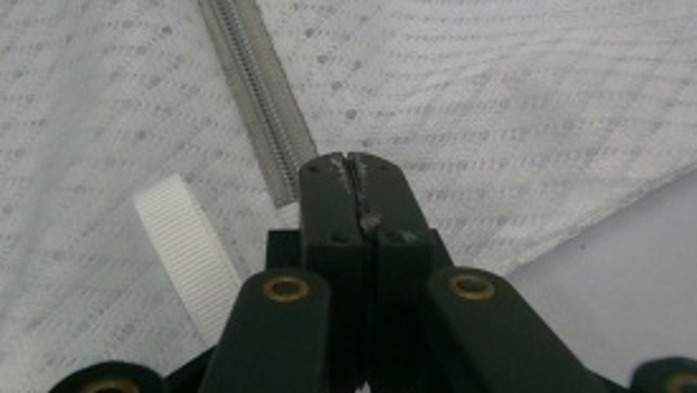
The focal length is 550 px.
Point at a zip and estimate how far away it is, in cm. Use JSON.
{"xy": [239, 46], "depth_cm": 13.2}
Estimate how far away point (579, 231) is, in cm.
10.4
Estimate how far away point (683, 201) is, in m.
0.103
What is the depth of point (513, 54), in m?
0.121
